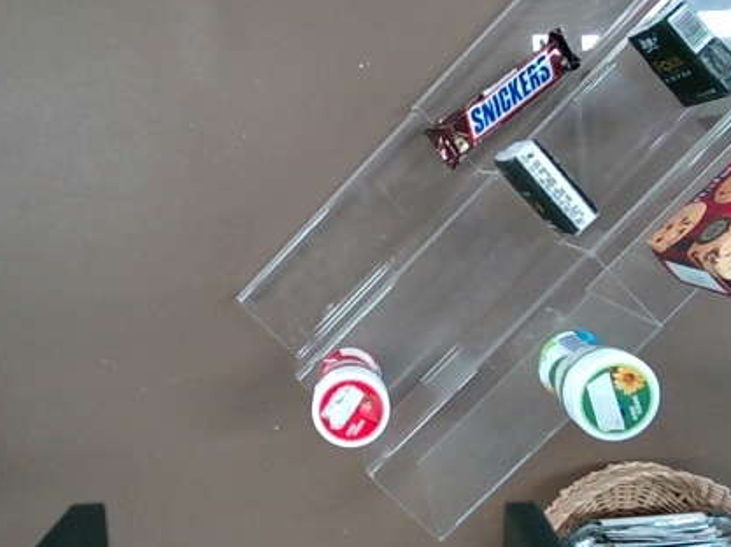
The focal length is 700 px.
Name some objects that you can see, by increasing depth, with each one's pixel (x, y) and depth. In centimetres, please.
- white green lidded cup: [610, 393]; 37.8 cm
- chocolate candy bar: [456, 134]; 52.3 cm

